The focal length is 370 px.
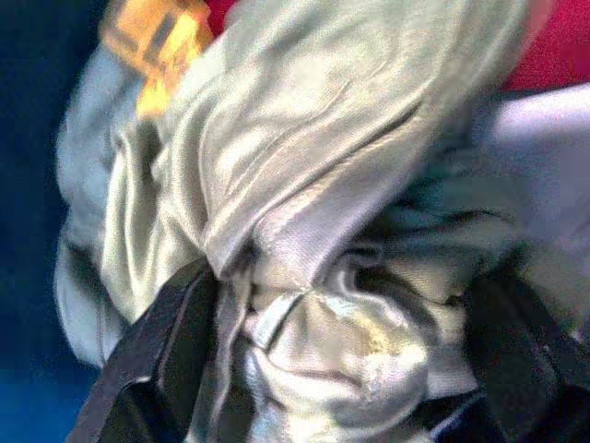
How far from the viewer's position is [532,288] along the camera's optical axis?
0.09 metres

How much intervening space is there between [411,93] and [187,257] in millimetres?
75

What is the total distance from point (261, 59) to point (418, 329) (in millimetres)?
76

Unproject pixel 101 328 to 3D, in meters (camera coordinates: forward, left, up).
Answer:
(0.133, 0.070, -0.041)

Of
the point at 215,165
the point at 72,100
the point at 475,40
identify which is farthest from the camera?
the point at 72,100

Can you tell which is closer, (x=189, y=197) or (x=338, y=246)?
(x=338, y=246)

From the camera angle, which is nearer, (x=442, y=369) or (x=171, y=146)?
(x=442, y=369)

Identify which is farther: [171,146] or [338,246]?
[171,146]

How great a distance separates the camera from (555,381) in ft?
0.22

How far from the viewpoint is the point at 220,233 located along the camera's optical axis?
3.33 inches

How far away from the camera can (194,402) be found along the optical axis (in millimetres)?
83

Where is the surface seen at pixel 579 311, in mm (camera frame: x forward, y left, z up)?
(89, -68, -23)

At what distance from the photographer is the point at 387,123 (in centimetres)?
6.9

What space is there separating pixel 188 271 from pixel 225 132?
0.04 metres

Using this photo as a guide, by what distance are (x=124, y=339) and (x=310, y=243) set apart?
4.2 cm

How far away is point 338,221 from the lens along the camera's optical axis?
7.2cm

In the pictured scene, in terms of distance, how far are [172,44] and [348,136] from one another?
10.6 cm

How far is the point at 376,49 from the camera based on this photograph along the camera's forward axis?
0.08 meters

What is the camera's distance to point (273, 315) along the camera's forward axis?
0.08 meters

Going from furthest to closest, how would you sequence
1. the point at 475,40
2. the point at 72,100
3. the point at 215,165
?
the point at 72,100 > the point at 215,165 > the point at 475,40

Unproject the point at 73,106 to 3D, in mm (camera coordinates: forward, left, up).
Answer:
(160, 97, 47)

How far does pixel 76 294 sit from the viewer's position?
139 mm

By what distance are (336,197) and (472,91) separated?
33mm
